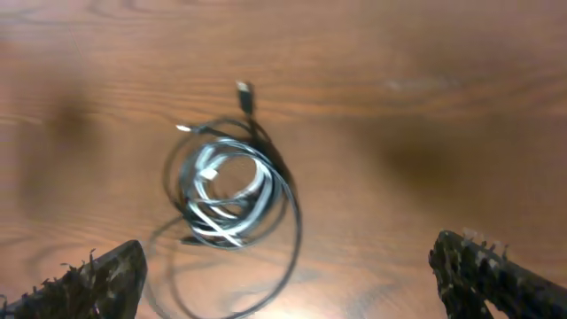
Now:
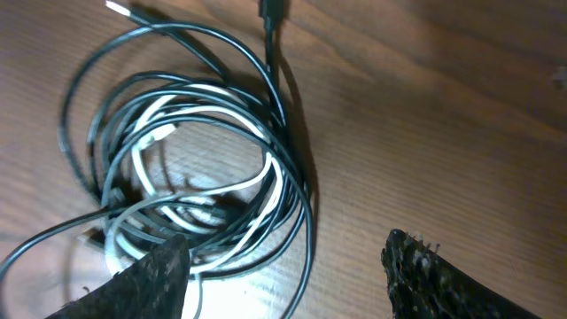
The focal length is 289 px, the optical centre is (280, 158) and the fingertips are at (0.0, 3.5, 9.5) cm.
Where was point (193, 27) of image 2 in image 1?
[214, 124]
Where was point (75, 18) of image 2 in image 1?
[161, 140]
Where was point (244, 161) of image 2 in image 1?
[250, 175]
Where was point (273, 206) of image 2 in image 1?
[269, 192]
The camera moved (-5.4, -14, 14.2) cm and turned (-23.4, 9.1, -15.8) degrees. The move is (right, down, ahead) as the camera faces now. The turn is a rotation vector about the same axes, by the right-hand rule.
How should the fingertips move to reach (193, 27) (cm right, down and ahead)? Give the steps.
Match in image 1: (214, 124)
Lens distortion: small
Corrected for the turn = (214, 124) rotated by (23.4, -9.1, 15.8) degrees = (181, -43)
Parallax in y = -43 − 27 = -70 px
Pixels from centre = -43 − 158 = -201 px
Depth = (focal length × move down − pixels from centre × move ahead) ÷ parallax = (289 × (-14) − (-201) × 14.2) ÷ (-70) = (-4046 − (-2854.2)) ÷ (-70) = -1191.8 ÷ (-70) = 17.0 cm
Right of the camera = (x − centre x) × depth ÷ focal length = (193 − 280) × 17.0 ÷ 289 = -5.1 cm
Down from the camera = (y − centre y) × depth ÷ focal length = (27 − 158) × 17.0 ÷ 289 = -7.7 cm
From the fingertips = (right, down, depth) − fingertips = (-5.1, -7.7, 17.0) − (0.0, 3.5, 9.5) = (-5.1, -11.2, 7.5) cm
Between the fingers? no
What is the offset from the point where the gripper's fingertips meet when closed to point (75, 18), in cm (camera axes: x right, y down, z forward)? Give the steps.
Match in image 1: (161, 140)
Lens distortion: small
Corrected for the turn = (161, 140) rotated by (23.4, -9.1, 15.8) degrees = (110, -46)
Parallax in y = -46 − 18 = -64 px
Pixels from centre = -46 − 158 = -204 px
Depth = (focal length × move down − pixels from centre × move ahead) ÷ parallax = (289 × (-14) − (-204) × 14.2) ÷ (-64) = (-4046 − (-2896.8)) ÷ (-64) = -1149.2 ÷ (-64) = 18.0 cm
Right of the camera ≈ -13.0 cm
Down from the camera ≈ -8.9 cm
From the fingertips = (right, down, depth) − fingertips = (-13.0, -8.9, 18.0) − (0.0, 3.5, 9.5) = (-13.0, -12.4, 8.5) cm
Between the fingers? no
